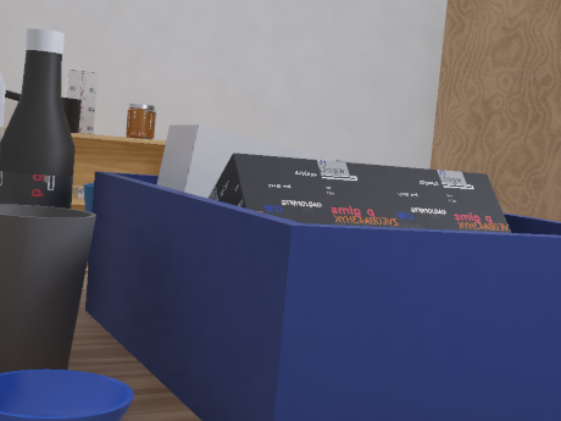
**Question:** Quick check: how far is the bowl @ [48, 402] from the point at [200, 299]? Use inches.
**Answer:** ~3.9 inches

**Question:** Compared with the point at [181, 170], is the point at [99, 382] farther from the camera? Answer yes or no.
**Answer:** No

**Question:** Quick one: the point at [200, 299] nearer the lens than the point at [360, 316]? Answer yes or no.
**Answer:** No

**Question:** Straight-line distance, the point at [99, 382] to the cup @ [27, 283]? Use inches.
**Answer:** ~3.3 inches

